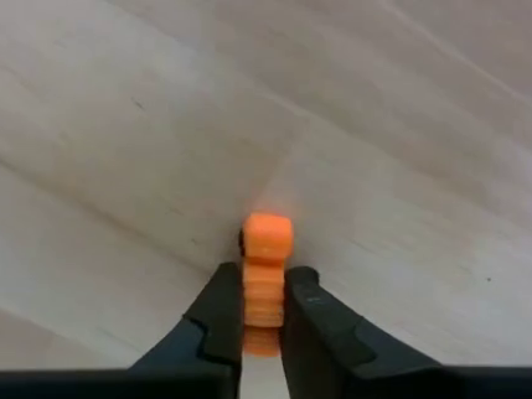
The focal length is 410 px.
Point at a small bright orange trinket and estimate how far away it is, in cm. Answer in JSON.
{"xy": [266, 265], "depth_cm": 10.0}
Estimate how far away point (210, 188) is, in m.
0.100
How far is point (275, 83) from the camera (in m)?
0.089
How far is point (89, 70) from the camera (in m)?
0.091
